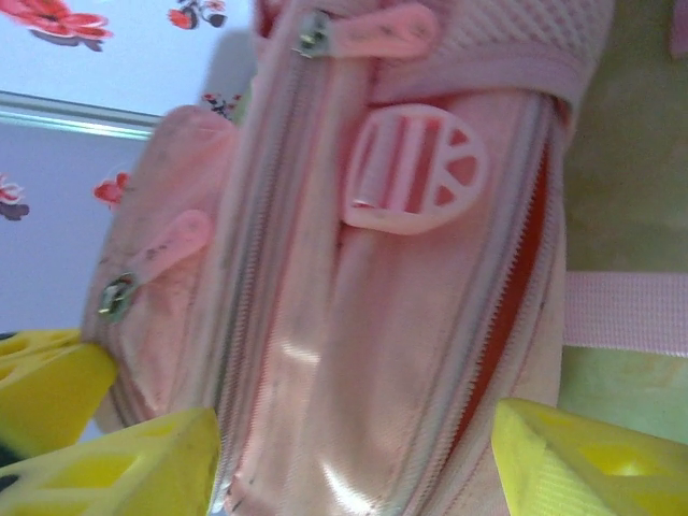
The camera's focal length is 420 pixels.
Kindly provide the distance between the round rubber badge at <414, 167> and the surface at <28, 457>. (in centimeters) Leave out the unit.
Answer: 14.0
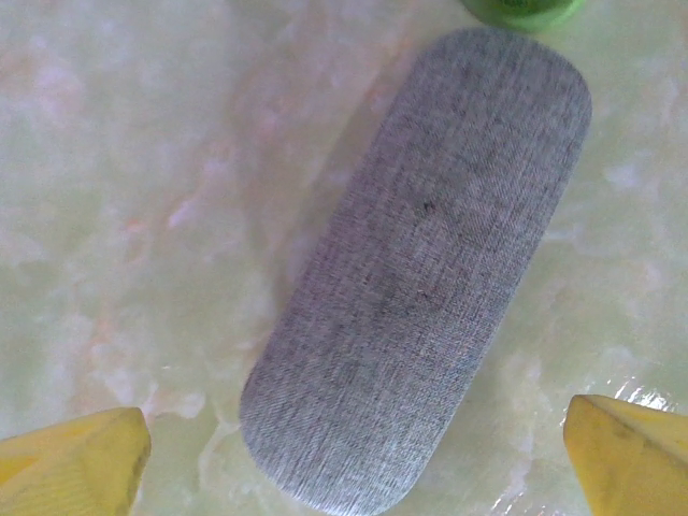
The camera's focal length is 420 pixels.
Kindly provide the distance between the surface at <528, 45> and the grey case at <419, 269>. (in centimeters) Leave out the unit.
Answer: 7.7
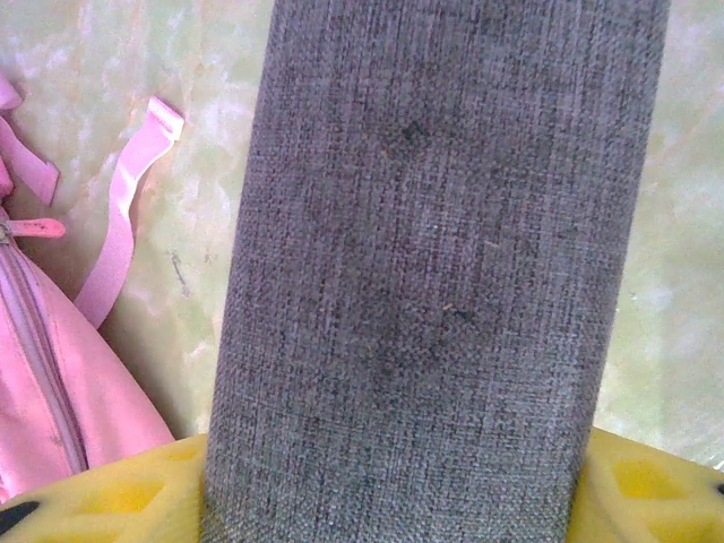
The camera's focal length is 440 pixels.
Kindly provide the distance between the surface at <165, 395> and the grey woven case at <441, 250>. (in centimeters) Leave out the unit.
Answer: 23.8
